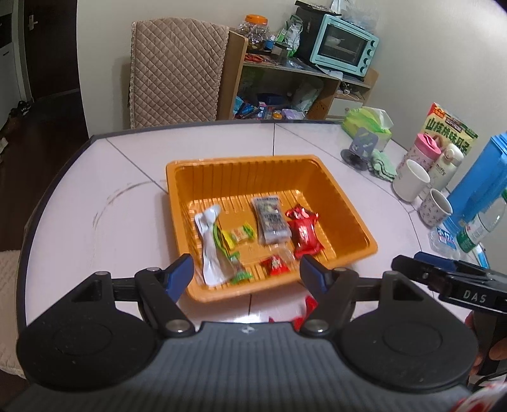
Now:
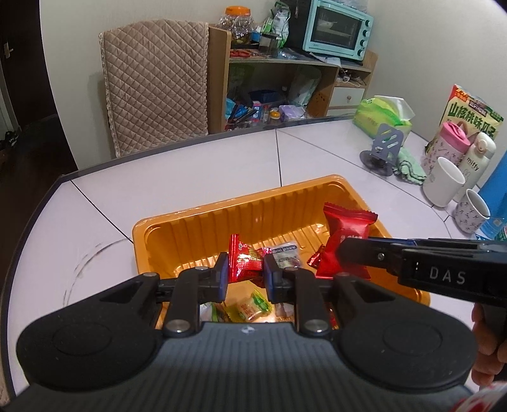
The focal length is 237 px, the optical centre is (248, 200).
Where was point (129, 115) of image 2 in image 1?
[148, 98]
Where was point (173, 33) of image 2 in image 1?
[197, 32]
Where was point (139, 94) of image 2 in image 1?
[160, 82]
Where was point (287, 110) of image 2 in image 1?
[288, 113]
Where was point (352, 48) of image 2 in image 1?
[356, 64]
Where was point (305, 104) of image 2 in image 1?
[306, 110]
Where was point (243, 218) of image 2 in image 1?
[242, 174]
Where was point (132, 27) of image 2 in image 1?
[162, 21]
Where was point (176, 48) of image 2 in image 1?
[198, 45]
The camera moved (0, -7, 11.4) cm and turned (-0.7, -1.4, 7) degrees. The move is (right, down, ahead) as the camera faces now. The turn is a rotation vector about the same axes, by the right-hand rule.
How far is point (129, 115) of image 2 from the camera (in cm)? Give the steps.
Match in image 1: (148, 98)
Lens distortion: too large to triangulate
Estimated depth ≈ 84.4 cm
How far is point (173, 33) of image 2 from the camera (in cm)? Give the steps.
Match in image 1: (197, 32)
Lens distortion: too large to triangulate
Estimated depth ≈ 71.5 cm
